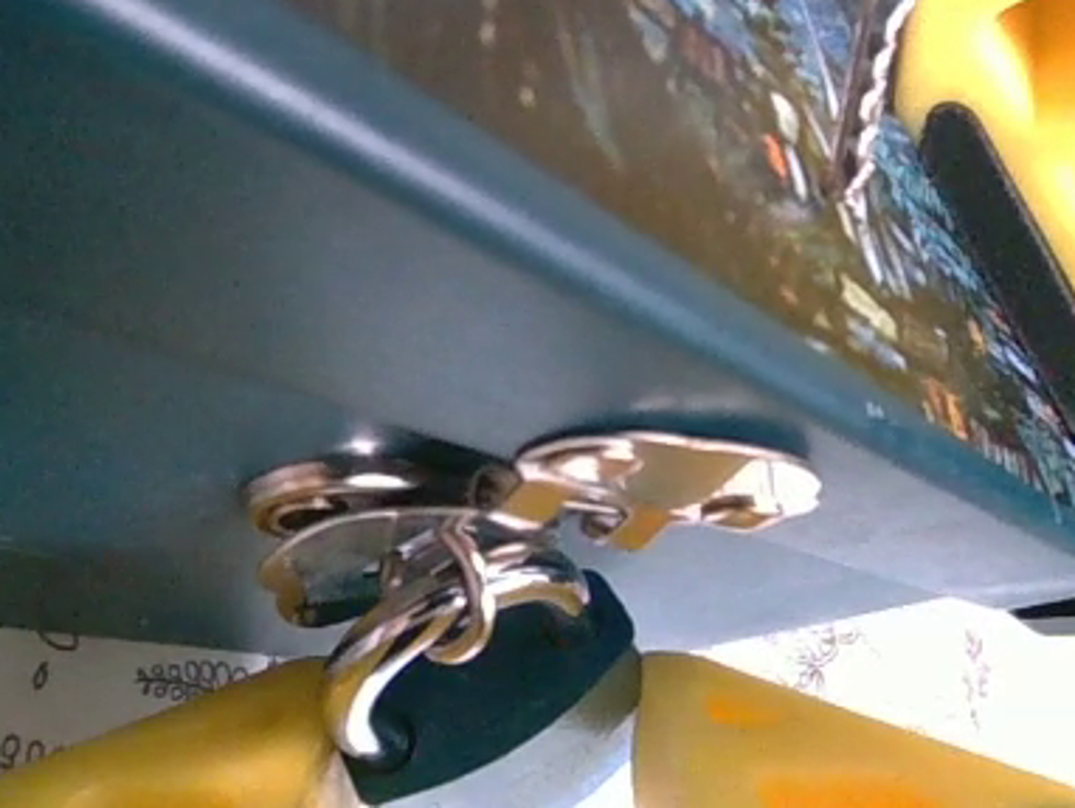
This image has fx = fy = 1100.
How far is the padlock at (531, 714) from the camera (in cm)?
8.0
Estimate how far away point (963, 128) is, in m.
0.088
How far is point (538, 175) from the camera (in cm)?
4.4
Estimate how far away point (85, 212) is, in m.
0.042
